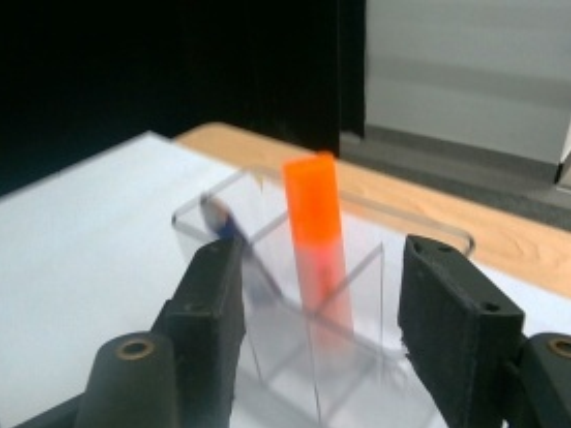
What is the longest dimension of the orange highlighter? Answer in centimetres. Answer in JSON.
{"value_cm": 8.5}

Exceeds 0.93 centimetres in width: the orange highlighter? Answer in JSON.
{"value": true}

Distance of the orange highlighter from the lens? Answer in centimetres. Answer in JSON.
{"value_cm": 20.0}

